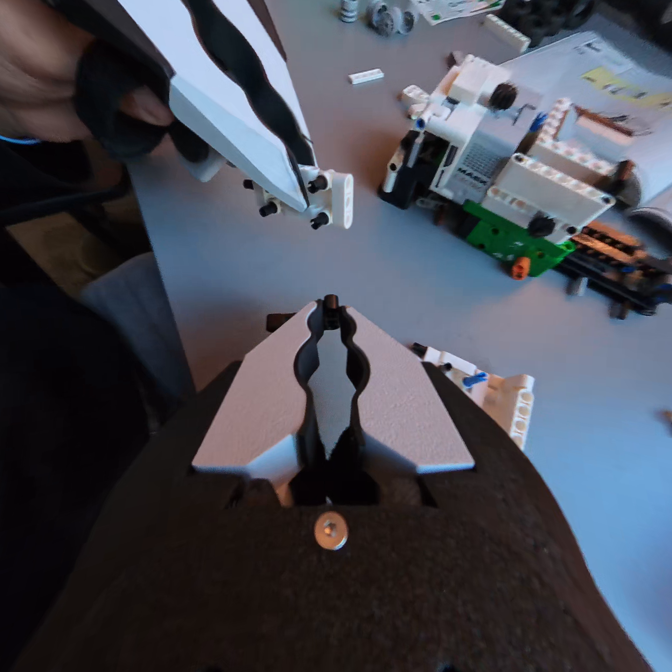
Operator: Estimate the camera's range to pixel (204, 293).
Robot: About 7.0 in from the camera.
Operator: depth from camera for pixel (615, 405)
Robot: 6.9 in, roughly.
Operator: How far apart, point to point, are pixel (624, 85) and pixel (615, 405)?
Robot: Looks like 12.9 in.
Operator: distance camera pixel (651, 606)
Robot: The camera is 5.6 in from pixel (651, 606).
